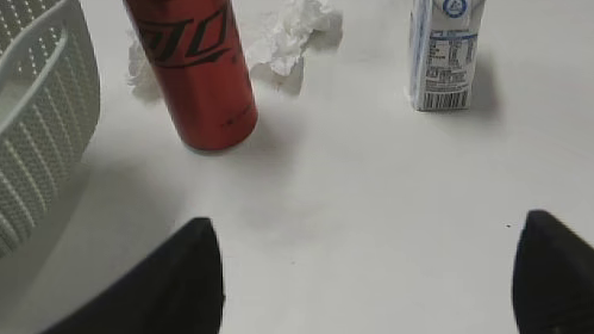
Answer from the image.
Side of the basket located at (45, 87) with respect to the end effector: left or right? Tell me briefly.
Left, no doubt.
Distance the end effector must still advance to draw even with the basket? Tell me briefly.
Approx. 168 millimetres.
